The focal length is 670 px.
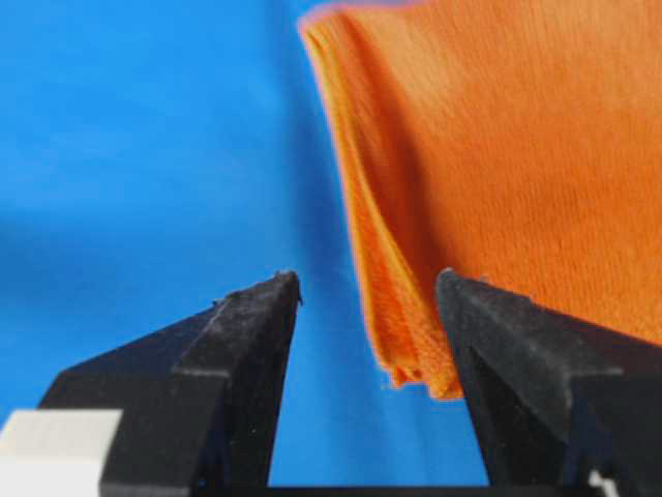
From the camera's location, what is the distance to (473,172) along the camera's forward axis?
24.3cm

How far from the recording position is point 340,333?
9.75 inches

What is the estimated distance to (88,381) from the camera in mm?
88

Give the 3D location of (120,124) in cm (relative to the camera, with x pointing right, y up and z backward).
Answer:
(-8.9, 5.7, -28.9)

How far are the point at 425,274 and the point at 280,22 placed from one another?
0.12 meters

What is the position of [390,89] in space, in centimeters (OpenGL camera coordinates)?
(2.4, 6.4, -25.5)

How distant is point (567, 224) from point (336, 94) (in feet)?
0.31

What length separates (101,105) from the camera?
0.962 ft

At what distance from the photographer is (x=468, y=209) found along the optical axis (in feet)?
0.79

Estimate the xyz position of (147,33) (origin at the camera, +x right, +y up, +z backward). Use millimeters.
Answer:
(-78, 98, -293)

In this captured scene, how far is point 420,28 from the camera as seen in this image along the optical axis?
0.26 meters

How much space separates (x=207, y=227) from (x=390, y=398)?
0.10 meters

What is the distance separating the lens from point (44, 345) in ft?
0.92

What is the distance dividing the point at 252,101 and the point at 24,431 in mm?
212

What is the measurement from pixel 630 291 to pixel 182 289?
16.5cm

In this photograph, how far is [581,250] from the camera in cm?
22.9

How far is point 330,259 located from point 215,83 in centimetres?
9.1

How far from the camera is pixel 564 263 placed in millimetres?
230
